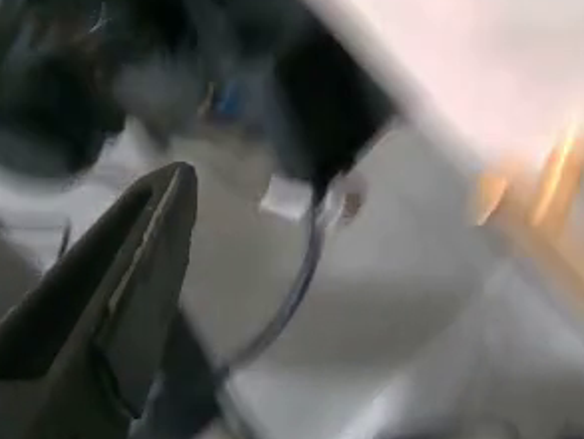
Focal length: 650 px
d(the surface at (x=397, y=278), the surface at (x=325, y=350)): 5.8 in
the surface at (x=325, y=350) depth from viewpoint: 37.5 in
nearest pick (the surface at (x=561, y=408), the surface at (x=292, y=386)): The surface at (x=561, y=408)
